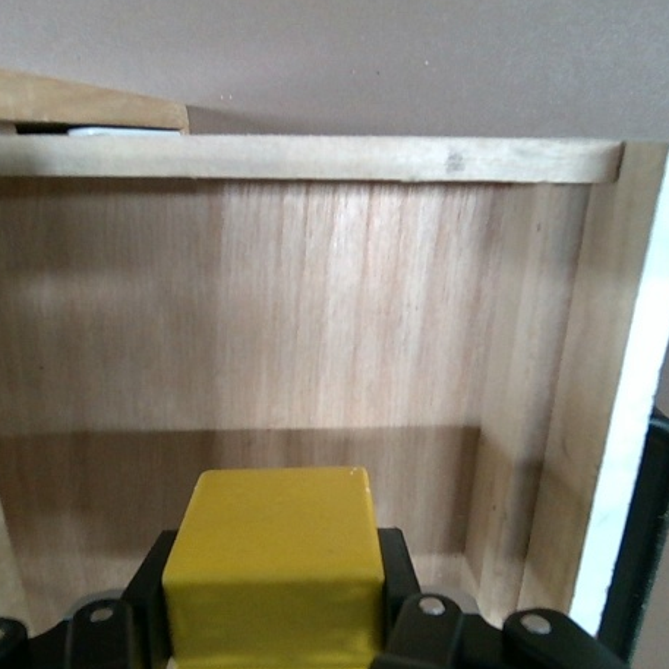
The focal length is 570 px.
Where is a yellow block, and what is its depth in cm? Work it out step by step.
Pixel: (274, 570)
Opposite edges: (163, 581), (382, 581)
Apparent size = 382 − 163 = 219 px
Real size ≈ 4.9 cm
Distance from the camera = focal length × real size / apparent size = 570 × 4.9 / 219 = 12.8 cm
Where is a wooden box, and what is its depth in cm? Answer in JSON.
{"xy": [436, 314], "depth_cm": 17.8}
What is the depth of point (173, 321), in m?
0.173
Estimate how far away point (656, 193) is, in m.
0.112
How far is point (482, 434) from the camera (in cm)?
19.1
